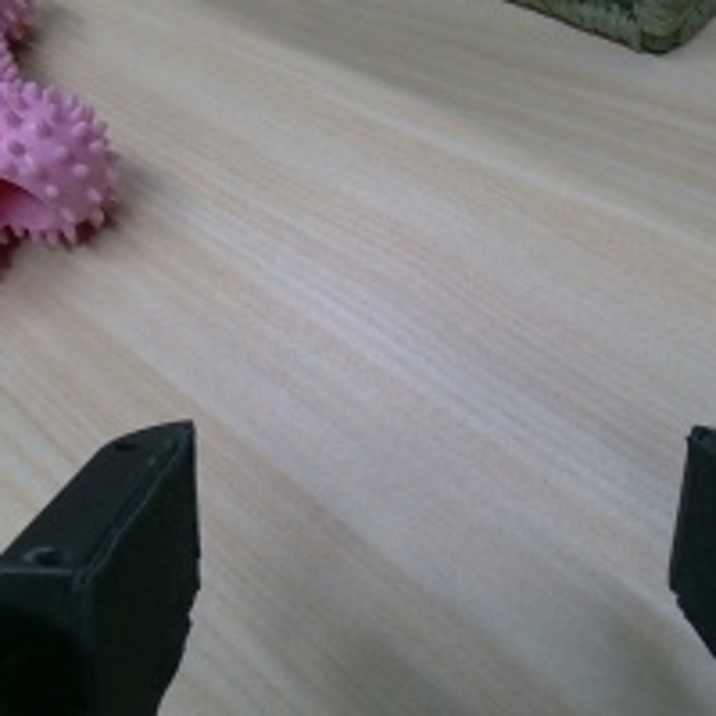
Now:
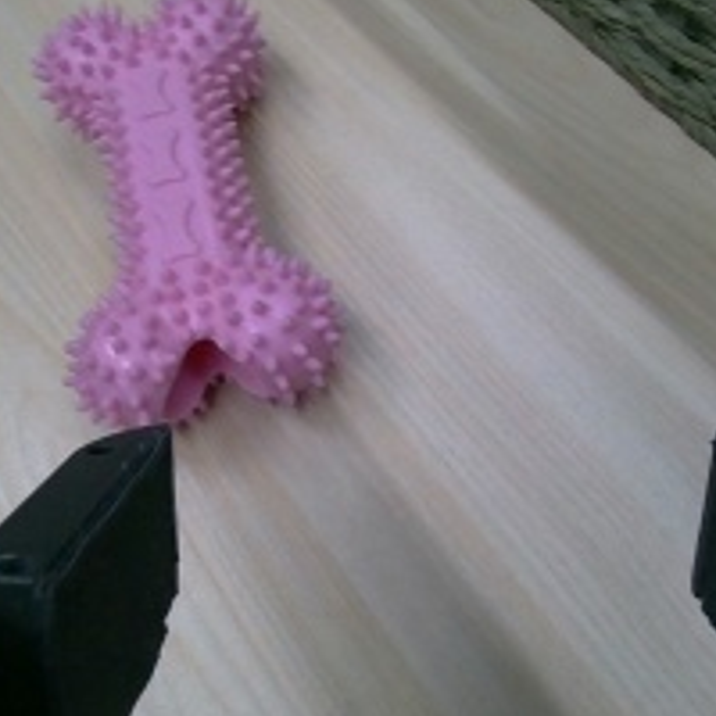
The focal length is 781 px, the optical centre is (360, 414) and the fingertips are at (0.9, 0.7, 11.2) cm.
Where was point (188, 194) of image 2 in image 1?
out of view
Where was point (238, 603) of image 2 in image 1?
[45, 420]
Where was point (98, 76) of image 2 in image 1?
out of view
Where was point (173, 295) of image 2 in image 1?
out of view
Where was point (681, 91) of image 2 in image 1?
out of view
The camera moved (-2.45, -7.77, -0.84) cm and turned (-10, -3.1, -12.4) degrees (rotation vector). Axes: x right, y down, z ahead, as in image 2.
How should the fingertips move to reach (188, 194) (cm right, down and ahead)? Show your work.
Same point in image 1: out of view, so can't triangulate
Depth by eye: about 17.0 cm
Right of the camera = (x - centre x) * depth / focal length = (188 - 360) * 17.0 / 781 = -3.7 cm
Down from the camera = (y - centre y) * depth / focal length = (194 - 414) * 17.0 / 781 = -4.8 cm
From the fingertips = (right, down, depth) - fingertips = (-3.7, -4.8, 17.0) - (0.9, 0.7, 11.2) = (-4.6, -5.5, 5.8) cm
Is that point where the fingertips would close? no
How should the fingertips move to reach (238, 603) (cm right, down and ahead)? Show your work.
Same point in image 1: (45, 420)
Lens distortion: small
With the camera's turn undone = (45, 420) rotated by (10, 3.1, 12.4) degrees = (108, 221)
Disparity in y = 221 - 603 = -382 px
Pixels from centre = 221 - 414 = -193 px
Depth = (focal length * move down - pixels from centre * move ahead) / disparity = (781 * (-7.77) - (-193) * (-0.84)) / (-382) = (-6068.37 - 162.12) / (-382) = -6230.49 / (-382) = 16.3 cm
Right of the camera = (x - centre x) * depth / focal length = (238 - 360) * 16.3 / 781 = -2.5 cm
Down from the camera = (y - centre y) * depth / focal length = (603 - 414) * 16.3 / 781 = 3.9 cm
From the fingertips = (right, down, depth) - fingertips = (-2.5, 3.9, 16.3) - (0.9, 0.7, 11.2) = (-3.4, 3.2, 5.1) cm
Is that point where the fingertips would close? no
